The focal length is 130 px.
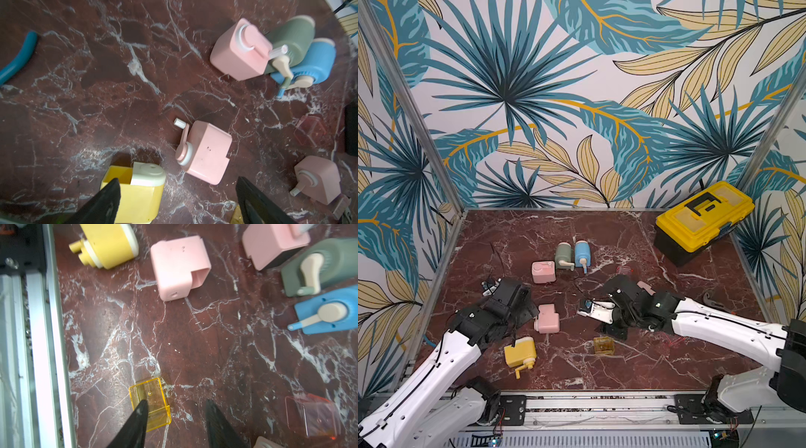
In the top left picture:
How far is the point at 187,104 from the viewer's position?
234 mm

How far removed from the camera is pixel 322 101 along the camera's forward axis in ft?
1.17

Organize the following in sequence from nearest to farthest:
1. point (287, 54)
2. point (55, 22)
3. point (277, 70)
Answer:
1. point (55, 22)
2. point (287, 54)
3. point (277, 70)

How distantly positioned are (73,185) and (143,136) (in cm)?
11.7

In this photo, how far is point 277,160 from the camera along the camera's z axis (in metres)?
0.31

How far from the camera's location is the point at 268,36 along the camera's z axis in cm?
24.4

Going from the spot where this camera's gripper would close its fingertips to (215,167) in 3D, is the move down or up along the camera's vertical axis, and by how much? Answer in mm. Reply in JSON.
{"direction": "down", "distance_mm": 30}

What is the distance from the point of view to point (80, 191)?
18.6 cm

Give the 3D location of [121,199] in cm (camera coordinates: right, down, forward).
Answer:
(-7.3, 10.4, 15.9)

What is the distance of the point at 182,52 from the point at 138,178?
0.20 metres

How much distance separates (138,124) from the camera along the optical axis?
20.9 cm

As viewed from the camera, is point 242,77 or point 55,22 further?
point 242,77

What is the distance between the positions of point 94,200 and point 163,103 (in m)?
0.16

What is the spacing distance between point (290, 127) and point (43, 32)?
510 millimetres

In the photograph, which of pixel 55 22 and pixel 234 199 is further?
pixel 234 199

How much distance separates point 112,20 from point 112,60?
59 mm

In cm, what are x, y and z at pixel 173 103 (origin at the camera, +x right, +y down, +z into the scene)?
(-1.0, -1.3, 22.6)

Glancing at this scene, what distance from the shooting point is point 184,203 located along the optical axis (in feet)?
0.78

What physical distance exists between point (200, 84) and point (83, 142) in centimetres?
21.1

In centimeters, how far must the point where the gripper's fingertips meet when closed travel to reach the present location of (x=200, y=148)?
9.3

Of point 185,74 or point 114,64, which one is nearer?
point 114,64

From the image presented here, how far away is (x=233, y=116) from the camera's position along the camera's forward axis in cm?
26.6

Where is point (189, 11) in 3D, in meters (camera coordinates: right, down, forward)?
(0.019, -0.172, 0.232)

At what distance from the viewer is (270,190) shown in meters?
0.30

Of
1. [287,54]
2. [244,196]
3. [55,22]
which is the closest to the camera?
[244,196]

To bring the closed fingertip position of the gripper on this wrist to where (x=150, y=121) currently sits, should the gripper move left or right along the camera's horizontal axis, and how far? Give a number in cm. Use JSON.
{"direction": "left", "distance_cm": 4.9}

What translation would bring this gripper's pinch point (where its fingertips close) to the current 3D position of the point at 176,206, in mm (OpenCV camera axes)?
(-5, 114, 136)
